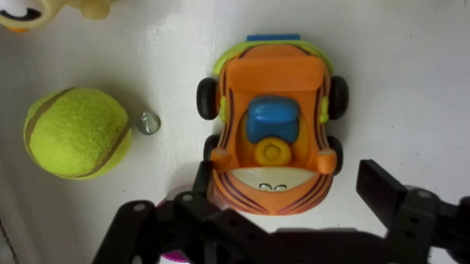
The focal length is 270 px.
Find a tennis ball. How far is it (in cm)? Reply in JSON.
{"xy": [77, 133], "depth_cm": 16.0}
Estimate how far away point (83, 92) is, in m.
0.173
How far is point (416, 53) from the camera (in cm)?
17.7
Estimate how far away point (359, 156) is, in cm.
20.8
